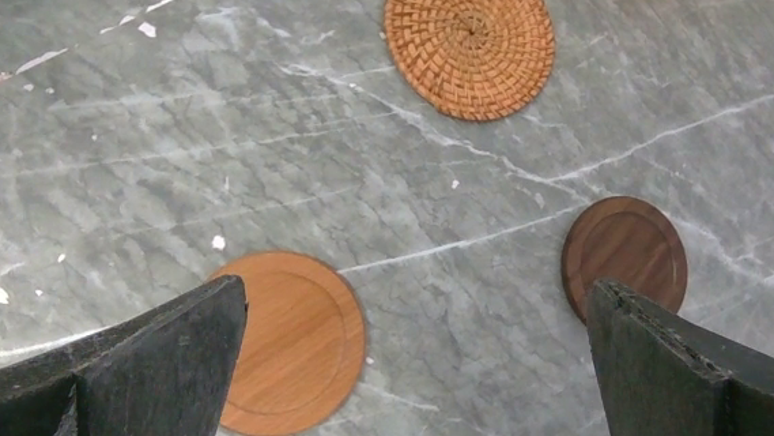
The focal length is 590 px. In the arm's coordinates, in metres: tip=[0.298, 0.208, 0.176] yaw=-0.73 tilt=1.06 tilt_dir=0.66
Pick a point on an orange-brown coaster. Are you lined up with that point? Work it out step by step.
Orange-brown coaster: at (301, 353)
Spot straight below the gripper: (329, 301)
Error right in the image ≈ -0.013 m
Error up in the image ≈ -0.026 m
Image right, in the arm's axes = (cos(yaw), sin(yaw)) = (cos(-0.73), sin(-0.73)) = (0.745, -0.667)
Image up, in the arm's axes = (-sin(yaw), cos(yaw)) = (0.667, 0.745)
Move = error right * image right + error up * image up = -0.013 * (0.745, -0.667) + (-0.026) * (0.667, 0.745) = (-0.027, -0.011) m
Target = tip + move = (0.298, 0.208) + (-0.027, -0.011) = (0.271, 0.197) m
Length of the move = sqrt((-0.027)^2 + (-0.011)^2) = 0.029 m
Lined up (within 0.02 m)? 0.029 >= 0.02, so no
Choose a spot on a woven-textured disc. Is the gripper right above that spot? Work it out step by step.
Woven-textured disc: at (464, 12)
Spot straight below the gripper: (329, 301)
Error right in the image ≈ 0.072 m
Error up in the image ≈ 0.168 m
Image right, in the arm's axes = (cos(yaw), sin(yaw)) = (cos(-0.73), sin(-0.73)) = (0.745, -0.667)
Image up, in the arm's axes = (-sin(yaw), cos(yaw)) = (0.667, 0.745)
Move = error right * image right + error up * image up = 0.072 * (0.745, -0.667) + 0.168 * (0.667, 0.745) = (0.166, 0.077) m
Target = tip + move = (0.298, 0.208) + (0.166, 0.077) = (0.464, 0.285) m
Length of the move = sqrt(0.166^2 + 0.077^2) = 0.183 m
Lined up (within 0.02 m)? 0.183 >= 0.02, so no
